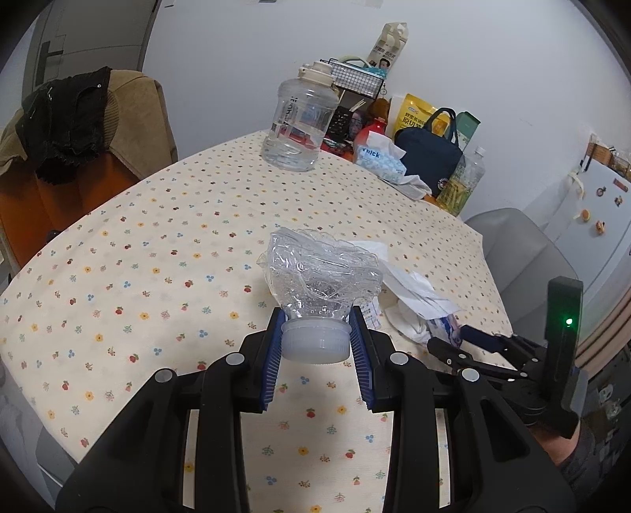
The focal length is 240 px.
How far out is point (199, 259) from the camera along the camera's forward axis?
8.91 inches

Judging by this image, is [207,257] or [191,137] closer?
[207,257]

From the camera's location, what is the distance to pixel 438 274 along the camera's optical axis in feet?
1.182

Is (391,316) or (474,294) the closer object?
(391,316)

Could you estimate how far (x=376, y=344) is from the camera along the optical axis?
0.087 meters

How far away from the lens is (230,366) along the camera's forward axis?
71mm

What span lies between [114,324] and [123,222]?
134mm

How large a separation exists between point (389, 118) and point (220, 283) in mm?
932

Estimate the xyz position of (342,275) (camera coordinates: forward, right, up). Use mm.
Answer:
(121, 14, -11)

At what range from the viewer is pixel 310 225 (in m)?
0.336

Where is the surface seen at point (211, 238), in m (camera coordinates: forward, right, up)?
(0.255, -0.116, 0.017)

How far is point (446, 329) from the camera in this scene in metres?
0.228

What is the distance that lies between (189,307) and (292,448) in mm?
140

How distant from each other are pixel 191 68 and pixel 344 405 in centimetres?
152.3

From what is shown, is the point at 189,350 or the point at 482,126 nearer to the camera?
the point at 189,350

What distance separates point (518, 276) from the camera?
553 millimetres

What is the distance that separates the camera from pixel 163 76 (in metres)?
0.942
